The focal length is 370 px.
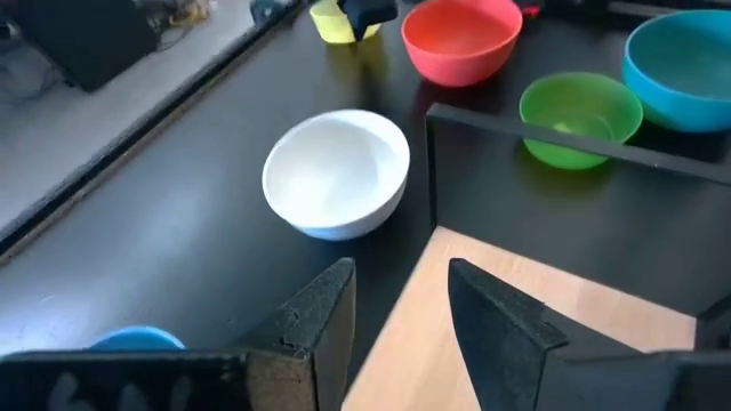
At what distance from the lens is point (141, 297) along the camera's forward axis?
1.322ft

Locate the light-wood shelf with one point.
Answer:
(503, 268)

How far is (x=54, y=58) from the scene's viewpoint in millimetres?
2207

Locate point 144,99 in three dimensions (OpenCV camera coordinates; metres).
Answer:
(-1.382, -0.673, 2.258)

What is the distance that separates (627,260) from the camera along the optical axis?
33.7 cm

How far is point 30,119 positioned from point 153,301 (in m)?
2.796

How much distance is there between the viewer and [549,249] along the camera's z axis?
1.167 ft

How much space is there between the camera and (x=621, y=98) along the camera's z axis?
1.305 ft

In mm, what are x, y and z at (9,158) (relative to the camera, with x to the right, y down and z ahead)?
(-2072, -295, 2113)

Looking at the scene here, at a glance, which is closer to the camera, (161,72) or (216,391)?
(216,391)

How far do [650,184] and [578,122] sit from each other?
0.105m

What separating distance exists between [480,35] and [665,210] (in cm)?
32.7

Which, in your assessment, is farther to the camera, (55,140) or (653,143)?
(55,140)

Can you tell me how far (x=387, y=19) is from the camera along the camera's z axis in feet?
1.556

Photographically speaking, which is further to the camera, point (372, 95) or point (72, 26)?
point (72, 26)

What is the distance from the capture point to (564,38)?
1.739 ft

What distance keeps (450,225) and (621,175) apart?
190 millimetres

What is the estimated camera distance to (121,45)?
7.979 ft
